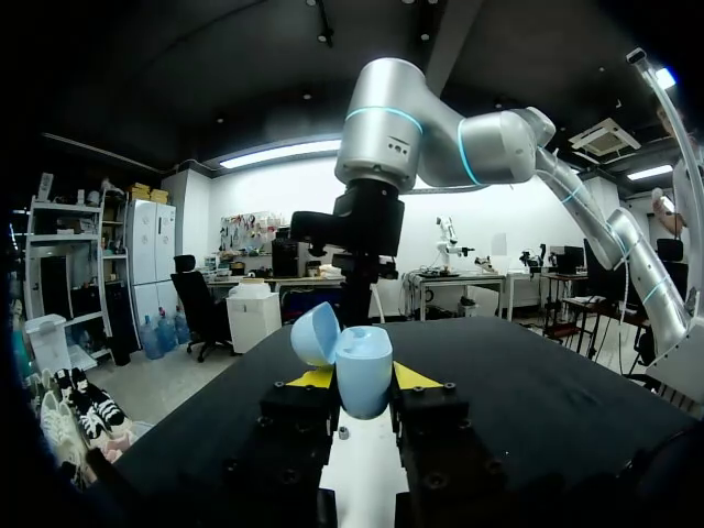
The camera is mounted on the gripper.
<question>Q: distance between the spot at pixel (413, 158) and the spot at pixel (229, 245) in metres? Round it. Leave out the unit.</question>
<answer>3.7</answer>
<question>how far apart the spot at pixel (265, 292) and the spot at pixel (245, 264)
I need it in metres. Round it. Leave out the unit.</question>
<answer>1.3</answer>
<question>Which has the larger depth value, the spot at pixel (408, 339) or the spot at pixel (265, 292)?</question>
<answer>spot at pixel (265, 292)</answer>
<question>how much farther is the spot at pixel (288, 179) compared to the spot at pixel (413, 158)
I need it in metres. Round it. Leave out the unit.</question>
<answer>2.9</answer>
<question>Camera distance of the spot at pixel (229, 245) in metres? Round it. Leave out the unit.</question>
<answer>3.1</answer>
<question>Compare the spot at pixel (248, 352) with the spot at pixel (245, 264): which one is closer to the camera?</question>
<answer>spot at pixel (248, 352)</answer>
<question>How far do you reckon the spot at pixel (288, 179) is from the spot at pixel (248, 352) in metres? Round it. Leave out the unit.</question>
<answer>3.2</answer>
